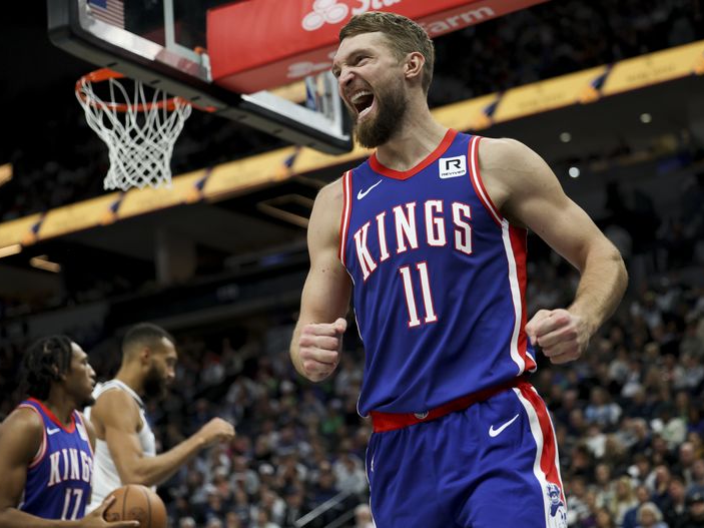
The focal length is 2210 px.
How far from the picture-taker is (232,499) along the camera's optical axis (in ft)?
96.4

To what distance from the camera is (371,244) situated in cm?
624

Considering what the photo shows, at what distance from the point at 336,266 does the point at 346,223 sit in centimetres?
21

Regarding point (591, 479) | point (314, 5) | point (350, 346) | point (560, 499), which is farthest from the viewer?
point (350, 346)

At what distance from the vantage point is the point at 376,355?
6168mm

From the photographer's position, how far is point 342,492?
2819 cm

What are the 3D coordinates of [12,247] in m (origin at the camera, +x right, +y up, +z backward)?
(-8.06, 0.38, -52.43)

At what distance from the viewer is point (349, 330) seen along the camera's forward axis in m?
43.4

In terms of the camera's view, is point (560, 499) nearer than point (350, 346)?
Yes

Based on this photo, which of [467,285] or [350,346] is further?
[350,346]

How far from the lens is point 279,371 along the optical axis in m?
40.0

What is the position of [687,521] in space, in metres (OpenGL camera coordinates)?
(3.16, -2.42, -20.80)

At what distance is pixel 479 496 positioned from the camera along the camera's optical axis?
18.6 feet

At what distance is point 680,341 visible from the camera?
99.0 feet

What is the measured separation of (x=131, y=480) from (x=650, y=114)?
31.1 meters

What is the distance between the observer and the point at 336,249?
6.63 metres

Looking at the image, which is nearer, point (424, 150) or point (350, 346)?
point (424, 150)

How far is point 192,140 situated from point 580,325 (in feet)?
126

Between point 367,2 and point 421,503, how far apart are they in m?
6.63

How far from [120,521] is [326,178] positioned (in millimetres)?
34822

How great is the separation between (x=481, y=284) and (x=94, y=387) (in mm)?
5673

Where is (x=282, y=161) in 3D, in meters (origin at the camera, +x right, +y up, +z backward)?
(-1.27, 1.88, -40.62)

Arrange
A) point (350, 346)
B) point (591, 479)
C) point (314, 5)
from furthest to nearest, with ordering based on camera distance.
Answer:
point (350, 346) → point (591, 479) → point (314, 5)
